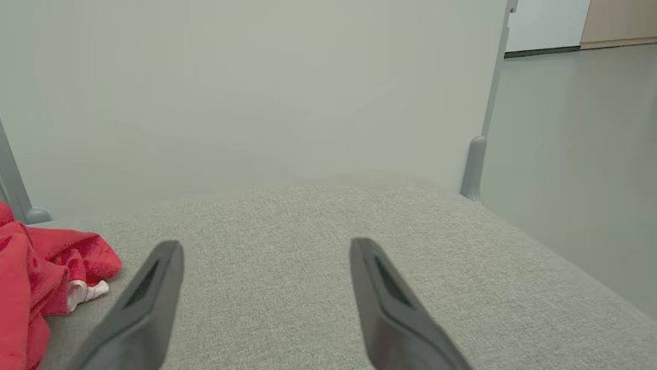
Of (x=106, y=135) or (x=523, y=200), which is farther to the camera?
(x=523, y=200)

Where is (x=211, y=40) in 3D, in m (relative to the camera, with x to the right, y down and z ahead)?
(-0.195, -0.243, 0.702)

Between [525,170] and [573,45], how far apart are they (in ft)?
7.536

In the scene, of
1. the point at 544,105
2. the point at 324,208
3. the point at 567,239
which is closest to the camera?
the point at 324,208

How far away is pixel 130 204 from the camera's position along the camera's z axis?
74.3cm

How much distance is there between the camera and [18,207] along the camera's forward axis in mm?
659

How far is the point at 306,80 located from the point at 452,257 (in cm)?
52.2

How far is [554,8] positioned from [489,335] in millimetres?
3715

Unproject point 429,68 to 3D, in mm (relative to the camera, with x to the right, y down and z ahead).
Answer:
(195, -227, 898)

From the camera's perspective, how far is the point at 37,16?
1.911 ft

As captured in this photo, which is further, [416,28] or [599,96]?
[599,96]

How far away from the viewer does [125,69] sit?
0.662m

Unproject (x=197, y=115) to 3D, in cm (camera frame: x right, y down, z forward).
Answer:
(-23.4, -12.5, 73.9)

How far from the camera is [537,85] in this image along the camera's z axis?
2.961m

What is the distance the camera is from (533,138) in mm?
2147

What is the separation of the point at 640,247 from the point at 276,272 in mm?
1389

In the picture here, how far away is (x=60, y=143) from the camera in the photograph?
65.8 cm

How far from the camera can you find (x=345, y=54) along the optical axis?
2.663ft

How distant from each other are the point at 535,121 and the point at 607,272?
1.282 m

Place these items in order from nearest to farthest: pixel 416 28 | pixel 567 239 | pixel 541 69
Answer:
pixel 416 28
pixel 567 239
pixel 541 69

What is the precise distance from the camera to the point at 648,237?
1.417 m

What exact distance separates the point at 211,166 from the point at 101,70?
0.832 ft

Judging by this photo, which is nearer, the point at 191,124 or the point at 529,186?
the point at 191,124
